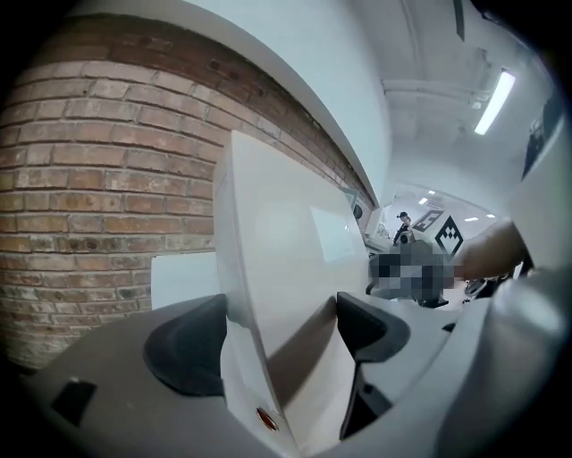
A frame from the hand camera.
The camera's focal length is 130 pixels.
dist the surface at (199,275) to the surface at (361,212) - 152 centimetres
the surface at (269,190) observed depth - 9 centimetres
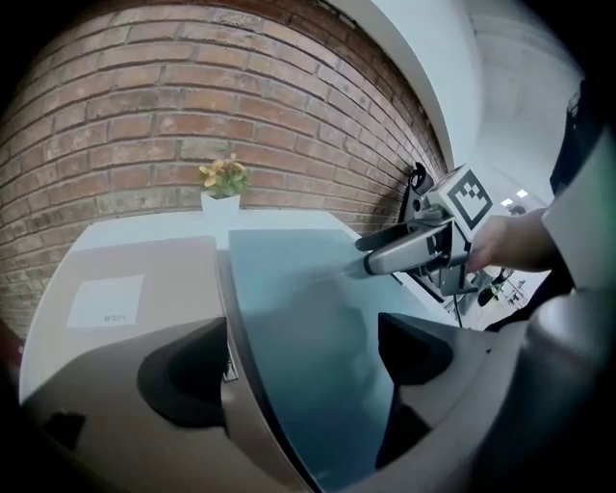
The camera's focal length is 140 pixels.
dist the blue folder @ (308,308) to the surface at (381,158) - 74 centimetres
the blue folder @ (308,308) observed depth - 14 centimetres
